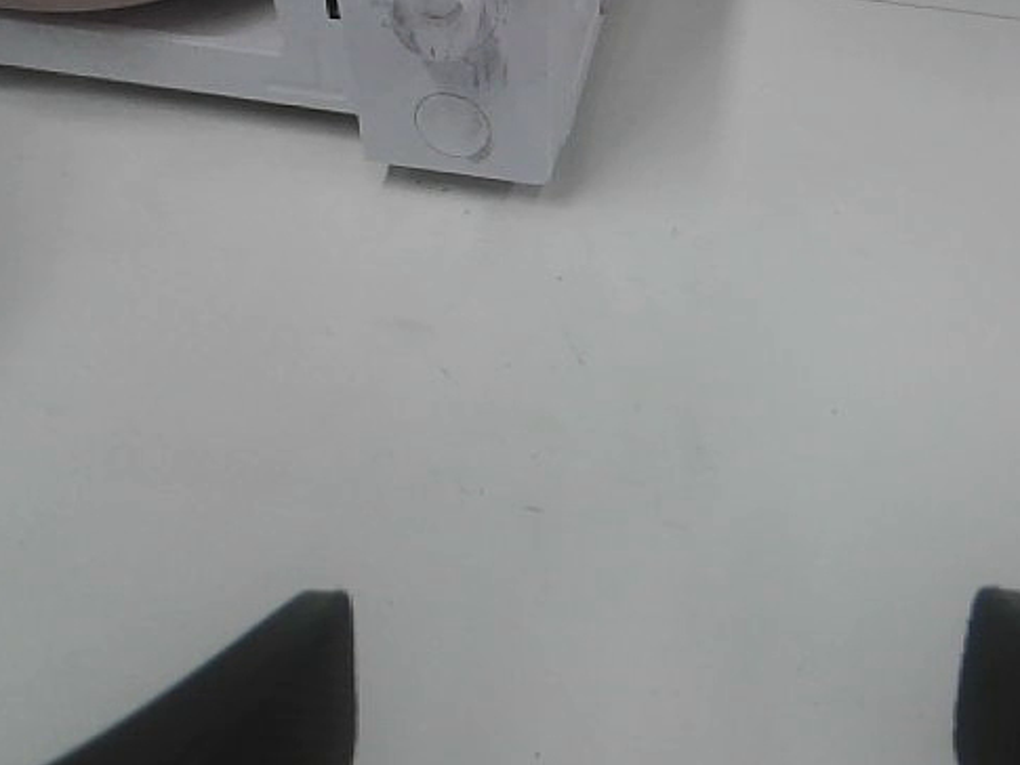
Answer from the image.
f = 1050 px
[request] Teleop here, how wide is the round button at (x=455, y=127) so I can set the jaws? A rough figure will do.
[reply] about 4 centimetres
